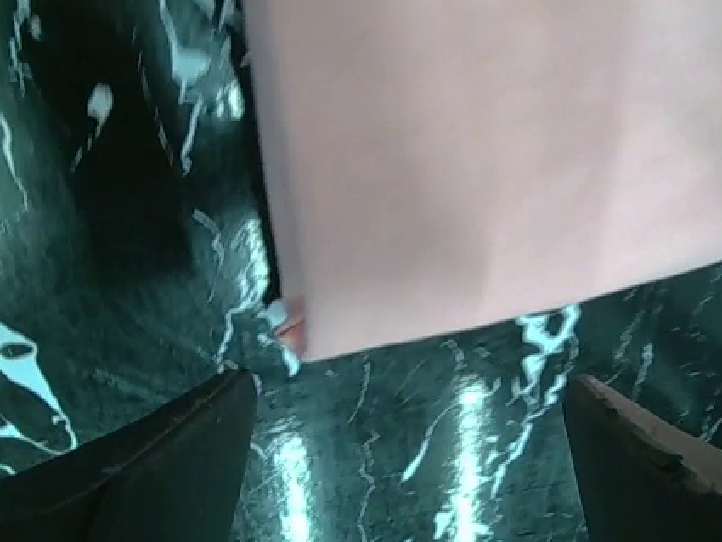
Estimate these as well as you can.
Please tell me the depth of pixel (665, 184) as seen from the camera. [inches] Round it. 7 in.
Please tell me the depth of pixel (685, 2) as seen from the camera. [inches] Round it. 7 in.
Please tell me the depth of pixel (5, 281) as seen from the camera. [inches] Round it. 6 in.
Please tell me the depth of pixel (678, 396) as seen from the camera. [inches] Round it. 11 in.
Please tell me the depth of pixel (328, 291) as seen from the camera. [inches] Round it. 7 in.
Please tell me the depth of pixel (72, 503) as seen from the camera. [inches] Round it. 3 in.
